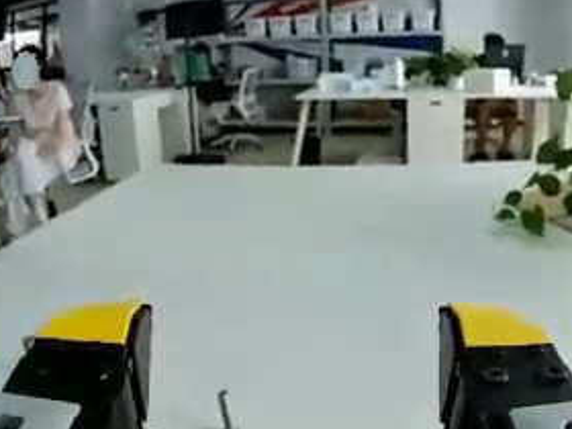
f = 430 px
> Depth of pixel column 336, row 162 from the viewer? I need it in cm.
388.3cm
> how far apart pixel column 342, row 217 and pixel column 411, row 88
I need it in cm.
263.0cm
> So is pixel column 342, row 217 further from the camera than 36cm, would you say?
Yes
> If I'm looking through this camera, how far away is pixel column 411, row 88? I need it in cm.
314.5cm
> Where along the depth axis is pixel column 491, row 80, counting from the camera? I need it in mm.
2700mm
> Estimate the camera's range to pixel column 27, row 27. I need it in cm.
554.3cm
